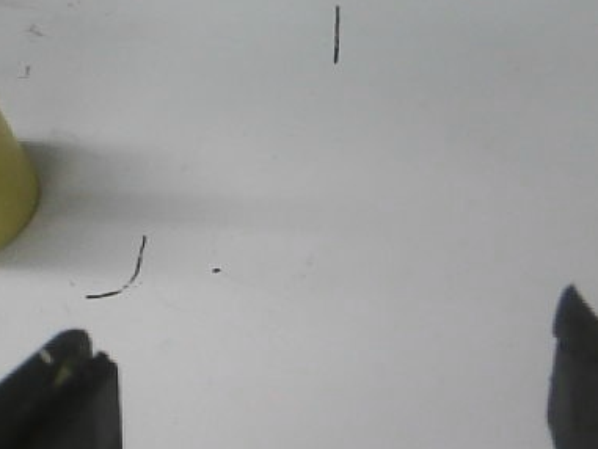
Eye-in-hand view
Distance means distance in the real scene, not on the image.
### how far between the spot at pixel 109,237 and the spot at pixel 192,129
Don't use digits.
sixty-seven millimetres

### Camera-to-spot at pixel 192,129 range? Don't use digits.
three hundred eighty-one millimetres

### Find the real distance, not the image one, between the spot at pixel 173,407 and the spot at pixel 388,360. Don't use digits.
ninety-three millimetres

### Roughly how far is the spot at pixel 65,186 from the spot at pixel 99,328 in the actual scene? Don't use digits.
seventy-two millimetres

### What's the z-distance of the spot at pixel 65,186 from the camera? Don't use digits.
three hundred sixty-six millimetres

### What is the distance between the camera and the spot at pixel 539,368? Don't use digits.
three hundred forty millimetres

